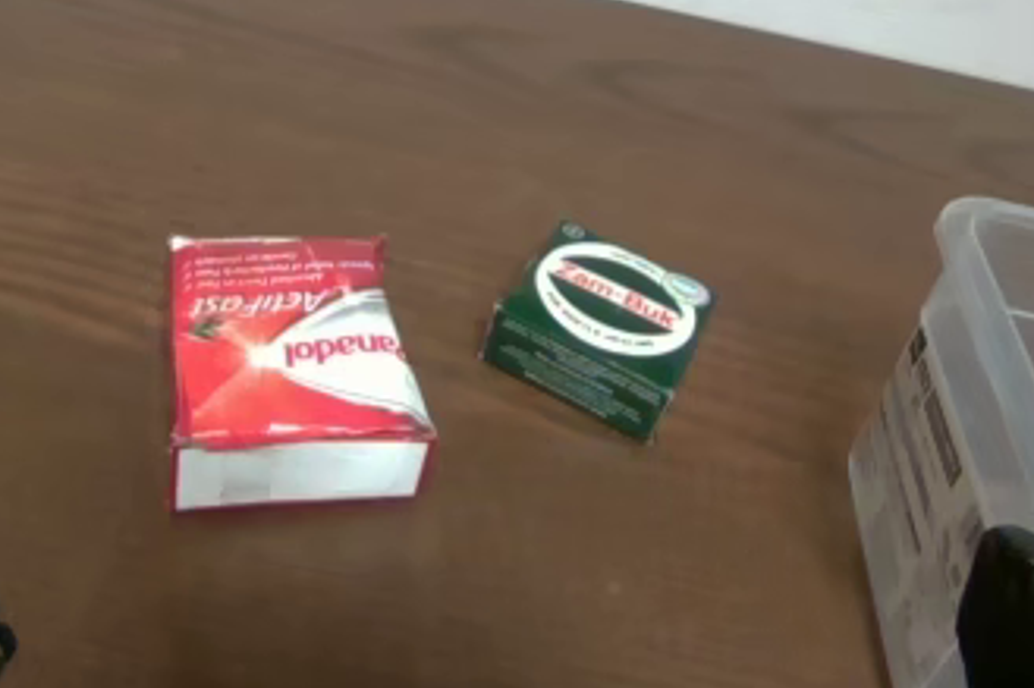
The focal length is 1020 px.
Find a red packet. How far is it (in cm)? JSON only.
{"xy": [303, 425], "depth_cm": 26.8}
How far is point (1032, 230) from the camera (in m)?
0.293
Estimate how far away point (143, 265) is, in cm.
35.2
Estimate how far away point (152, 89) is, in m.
0.441
